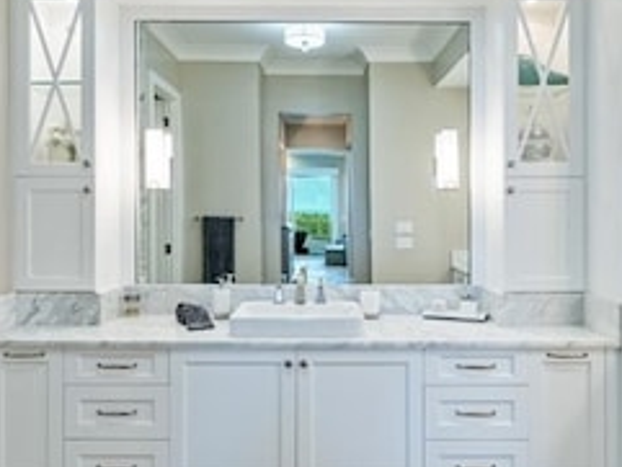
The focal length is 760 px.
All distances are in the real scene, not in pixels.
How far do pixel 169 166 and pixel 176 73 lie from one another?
18.5 inches

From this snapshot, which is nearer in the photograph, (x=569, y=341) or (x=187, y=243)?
(x=569, y=341)

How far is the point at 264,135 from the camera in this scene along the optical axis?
3.80 m

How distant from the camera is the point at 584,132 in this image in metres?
3.37

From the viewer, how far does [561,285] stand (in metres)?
3.43

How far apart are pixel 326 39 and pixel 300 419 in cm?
184

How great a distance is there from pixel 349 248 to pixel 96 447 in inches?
58.7

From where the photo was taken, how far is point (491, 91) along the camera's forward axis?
3642 millimetres

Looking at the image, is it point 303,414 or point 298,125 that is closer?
point 303,414

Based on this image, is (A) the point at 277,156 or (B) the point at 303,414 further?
(A) the point at 277,156

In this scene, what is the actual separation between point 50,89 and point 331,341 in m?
1.72

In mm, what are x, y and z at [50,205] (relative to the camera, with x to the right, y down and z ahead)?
(-1181, -130, 3459)

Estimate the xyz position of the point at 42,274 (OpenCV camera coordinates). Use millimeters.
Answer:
(-1218, 186, 3467)

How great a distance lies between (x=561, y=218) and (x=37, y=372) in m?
2.38

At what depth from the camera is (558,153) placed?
343 centimetres

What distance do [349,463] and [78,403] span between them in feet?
3.77

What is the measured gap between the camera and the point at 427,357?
3149 mm

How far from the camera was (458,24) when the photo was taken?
12.3 feet

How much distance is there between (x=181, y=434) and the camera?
10.4ft

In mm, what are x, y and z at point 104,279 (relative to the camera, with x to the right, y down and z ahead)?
(-959, 214, 3546)

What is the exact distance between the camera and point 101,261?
351 cm
